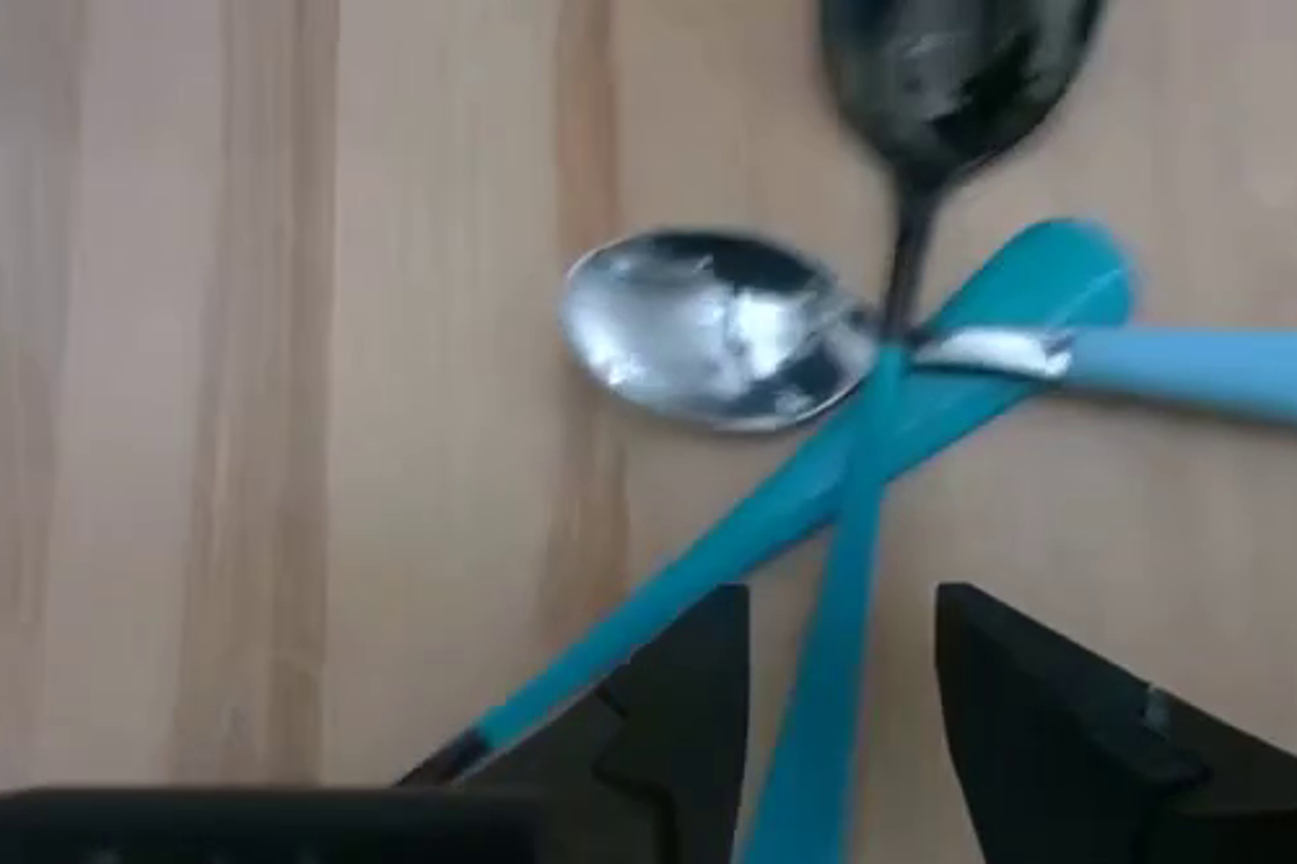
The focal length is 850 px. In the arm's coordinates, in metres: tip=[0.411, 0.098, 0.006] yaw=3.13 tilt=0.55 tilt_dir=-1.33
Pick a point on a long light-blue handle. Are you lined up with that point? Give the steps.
Long light-blue handle: pixel (792, 860)
Spot straight below the gripper: (842, 615)
Gap right in the image ≈ -0.007 m
Gap up in the image ≈ -0.032 m
Image right, in the arm's axes = (cos(yaw), sin(yaw)) = (cos(3.13), sin(3.13)) = (-1.000, 0.012)
Image up, in the arm's axes = (-sin(yaw), cos(yaw)) = (-0.012, -1.000)
Move = gap right × image right + gap up × image up = -0.007 × (-1.000, 0.012) + (-0.032) × (-0.012, -1.000) = (0.007, 0.032) m
Goal = tip + move = (0.411, 0.098) + (0.007, 0.032) = (0.418, 0.130) m
Distance to move = √(0.007² + 0.032²) = 0.033 m
Lined up (within 0.02 m)? 0.033 ≥ 0.02, so no
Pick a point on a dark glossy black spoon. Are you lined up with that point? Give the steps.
Dark glossy black spoon: pixel (953, 68)
Spot straight below the gripper: (842, 615)
Gap right in the image ≈ 0.017 m
Gap up in the image ≈ 0.081 m
Image right, in the arm's axes = (cos(yaw), sin(yaw)) = (cos(3.13), sin(3.13)) = (-1.000, 0.012)
Image up, in the arm's axes = (-sin(yaw), cos(yaw)) = (-0.012, -1.000)
Move = gap right × image right + gap up × image up = 0.017 × (-1.000, 0.012) + 0.081 × (-0.012, -1.000) = (-0.018, -0.081) m
Goal = tip + move = (0.411, 0.098) + (-0.018, -0.081) = (0.393, 0.017) m
Distance to move = √((-0.018)² + (-0.081)²) = 0.083 m
Lined up (within 0.02 m)? 0.083 ≥ 0.02, so no
